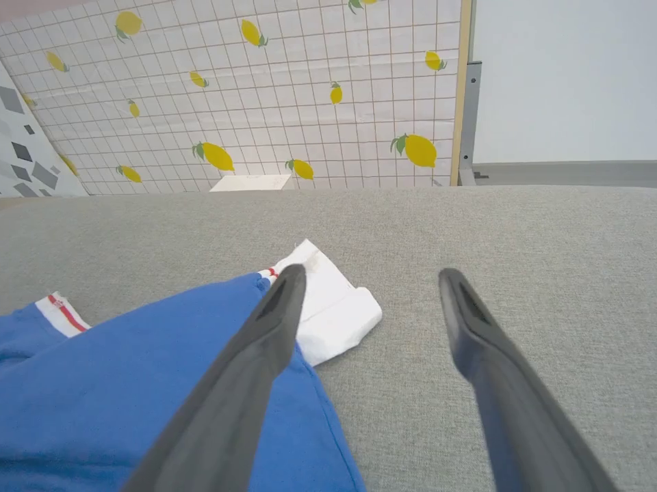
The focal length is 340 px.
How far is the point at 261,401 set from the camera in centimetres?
7.4

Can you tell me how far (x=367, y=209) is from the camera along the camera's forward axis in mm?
388

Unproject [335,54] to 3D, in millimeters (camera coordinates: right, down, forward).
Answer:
(18, -446, 777)

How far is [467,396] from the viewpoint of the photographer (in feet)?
0.642

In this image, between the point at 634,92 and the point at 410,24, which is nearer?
the point at 410,24

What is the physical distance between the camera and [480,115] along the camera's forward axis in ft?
3.104

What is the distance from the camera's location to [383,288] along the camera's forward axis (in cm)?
27.6

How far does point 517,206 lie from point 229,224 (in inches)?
12.80

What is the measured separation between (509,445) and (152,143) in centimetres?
119.5

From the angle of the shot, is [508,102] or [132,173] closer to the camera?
[508,102]

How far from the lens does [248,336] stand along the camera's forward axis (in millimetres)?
81

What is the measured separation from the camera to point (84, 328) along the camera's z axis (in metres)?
0.291

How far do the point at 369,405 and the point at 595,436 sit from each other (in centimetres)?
12.5

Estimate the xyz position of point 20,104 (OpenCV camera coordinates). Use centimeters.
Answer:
(-94.2, -43.5, 106.8)

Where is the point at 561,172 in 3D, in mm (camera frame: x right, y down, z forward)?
(733, -232, 990)

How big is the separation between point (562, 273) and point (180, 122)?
40.13 inches

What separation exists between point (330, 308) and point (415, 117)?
714mm

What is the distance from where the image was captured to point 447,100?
0.777 meters

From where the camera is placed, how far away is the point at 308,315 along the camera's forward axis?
9.82 inches

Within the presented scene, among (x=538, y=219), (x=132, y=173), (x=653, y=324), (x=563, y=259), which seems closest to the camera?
(x=653, y=324)

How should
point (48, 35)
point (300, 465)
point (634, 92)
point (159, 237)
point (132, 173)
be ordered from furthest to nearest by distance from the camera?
1. point (132, 173)
2. point (48, 35)
3. point (634, 92)
4. point (159, 237)
5. point (300, 465)

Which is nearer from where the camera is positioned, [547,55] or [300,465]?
[300,465]

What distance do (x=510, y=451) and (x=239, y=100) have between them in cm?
98.1
